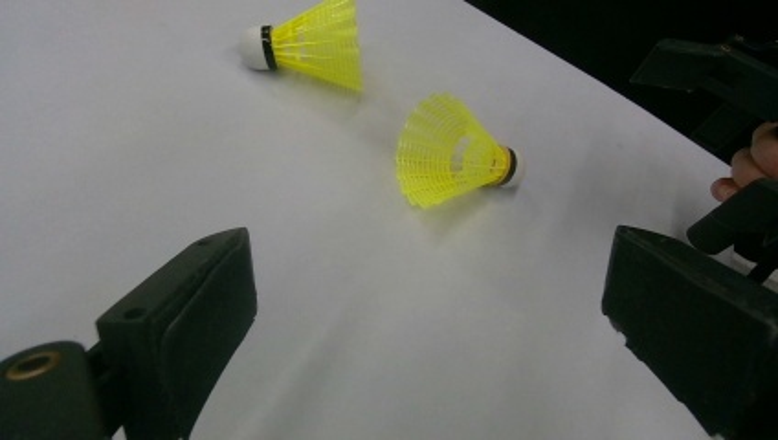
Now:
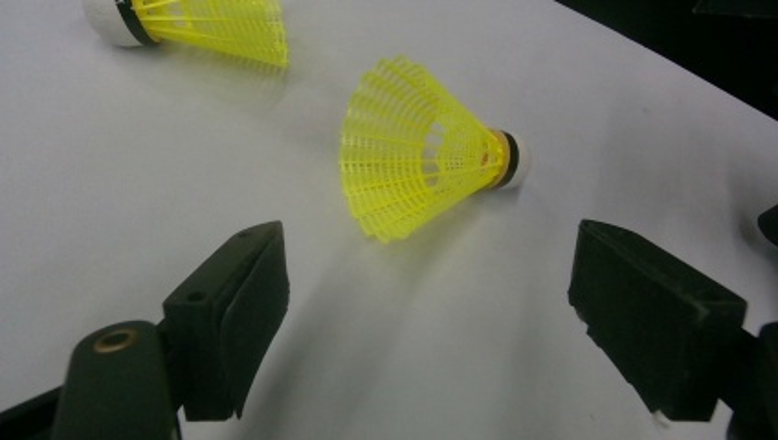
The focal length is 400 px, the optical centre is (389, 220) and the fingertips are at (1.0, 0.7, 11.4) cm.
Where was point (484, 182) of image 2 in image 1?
[491, 179]
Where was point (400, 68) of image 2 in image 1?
[445, 100]
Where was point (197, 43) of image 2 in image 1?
[304, 70]
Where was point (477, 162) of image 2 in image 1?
[488, 165]
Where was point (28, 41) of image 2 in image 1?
[198, 61]
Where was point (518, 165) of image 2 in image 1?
[515, 171]
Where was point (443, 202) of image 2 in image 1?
[462, 189]
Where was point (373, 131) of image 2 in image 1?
[420, 139]
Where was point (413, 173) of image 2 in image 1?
[444, 169]
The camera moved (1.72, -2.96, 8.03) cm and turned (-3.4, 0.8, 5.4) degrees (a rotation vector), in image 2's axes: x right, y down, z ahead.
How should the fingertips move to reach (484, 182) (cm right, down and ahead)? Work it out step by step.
Match in image 1: (491, 179)
Lens distortion: small
With the camera's turn undone = (491, 179) rotated by (3.4, -0.8, -5.4) degrees = (480, 146)
Shift in y = 146 - 182 = -36 px
Pixels from centre = 146 - 220 = -74 px
Depth = (focal length * move down - pixels from centre * move ahead) / shift = (400 * (-2.96) - (-74) * 8.03) / (-36) = (-1184 - (-594.22)) / (-36) = -589.78 / (-36) = 16.4 cm
Right of the camera = (x - centre x) * depth / focal length = (484 - 389) * 16.4 / 400 = 3.9 cm
Down from the camera = (y - centre y) * depth / focal length = (182 - 220) * 16.4 / 400 = -1.6 cm
From the fingertips = (right, down, depth) - fingertips = (3.9, -1.6, 16.4) - (1.0, 0.7, 11.4) = (2.9, -2.3, 5.0) cm
Between the fingers? no
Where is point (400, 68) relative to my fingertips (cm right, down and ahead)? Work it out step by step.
Match in image 1: (445, 100)
Lens distortion: small
With the camera's turn undone = (445, 100) rotated by (3.4, -0.8, -5.4) degrees = (428, 69)
Shift in x = 428 - 400 = 28 px
Pixels from centre = 428 - 389 = 39 px
Depth = (focal length * move right - pixels from centre * move ahead) / shift = (400 * 1.72 - 39 * 8.03) / 28 = (688 - 313.17) / 28 = 374.83 / 28 = 13.4 cm
Right of the camera = (x - centre x) * depth / focal length = (400 - 389) * 13.4 / 400 = 0.4 cm
Down from the camera = (y - centre y) * depth / focal length = (68 - 220) * 13.4 / 400 = -5.1 cm
From the fingertips = (right, down, depth) - fingertips = (0.4, -5.1, 13.4) - (1.0, 0.7, 11.4) = (-0.6, -5.8, 2.0) cm
Between the fingers? no
